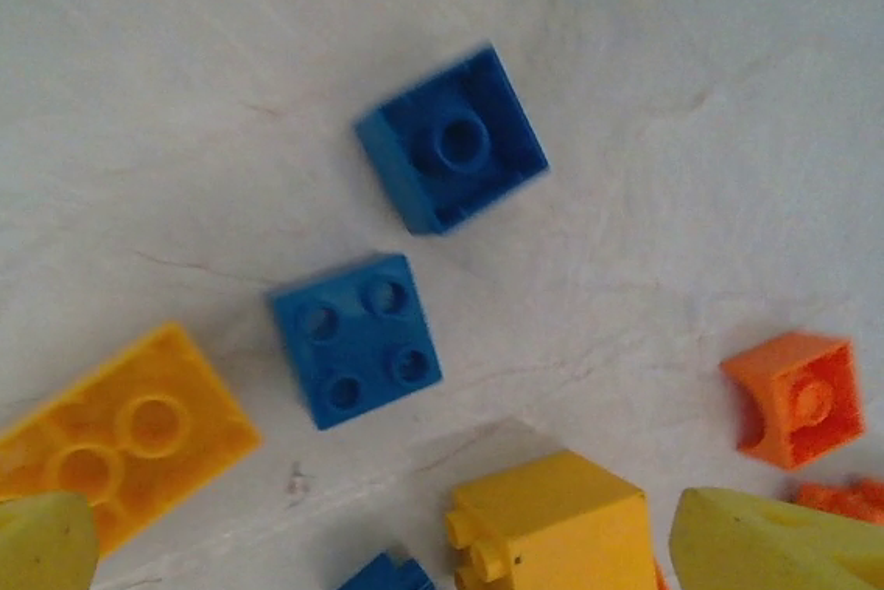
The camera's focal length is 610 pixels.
The up/down offset of the yellow brick from the tool axis, in the end effector's frame, is 4.3 centimetres down.
The fingertips would come level with the yellow brick after a forward move of 3.2 centimetres.
To line up with the yellow brick, the gripper must shift right.
